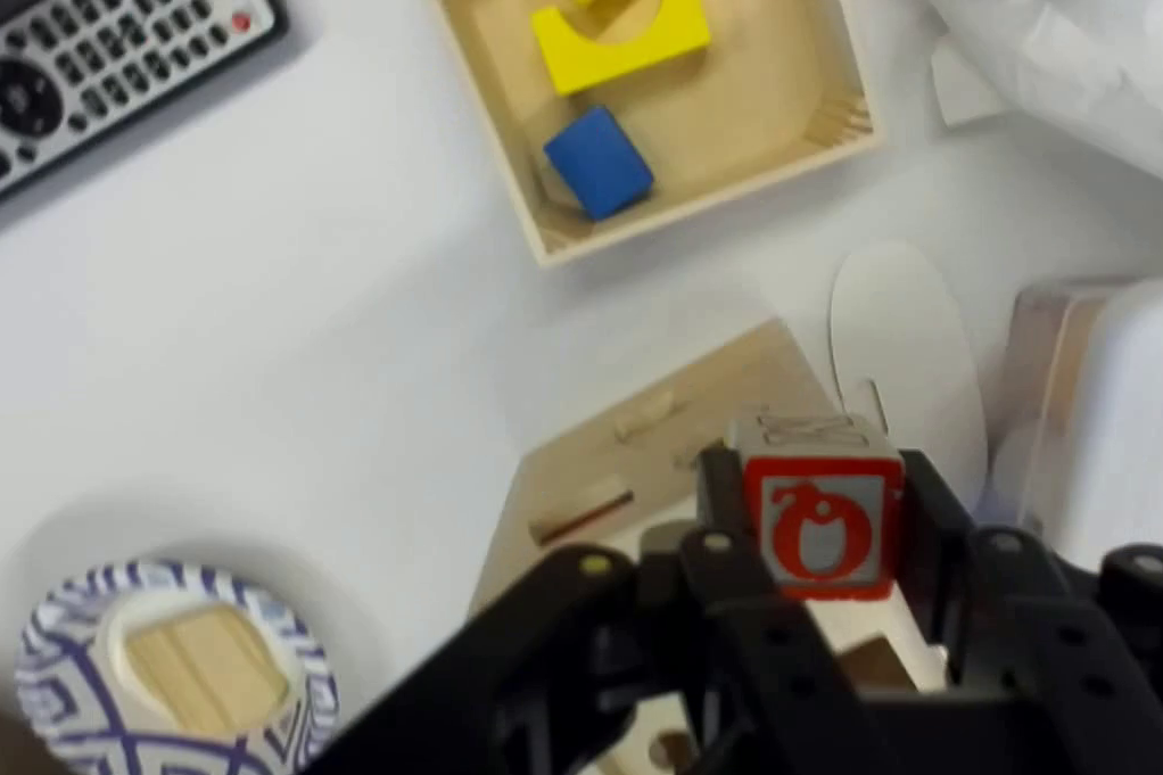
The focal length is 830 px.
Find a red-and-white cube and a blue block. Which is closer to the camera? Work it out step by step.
Red-and-white cube: at (819, 459), depth ≈ 15.6 cm
Blue block: at (592, 155), depth ≈ 31.4 cm
Depths: 15.6 < 31.4
Answer: red-and-white cube
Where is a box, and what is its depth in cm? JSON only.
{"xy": [739, 115], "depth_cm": 33.4}
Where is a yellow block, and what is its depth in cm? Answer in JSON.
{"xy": [583, 60], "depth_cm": 29.1}
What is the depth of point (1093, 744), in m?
0.08
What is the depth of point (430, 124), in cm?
33.3
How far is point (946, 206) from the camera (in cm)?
35.2
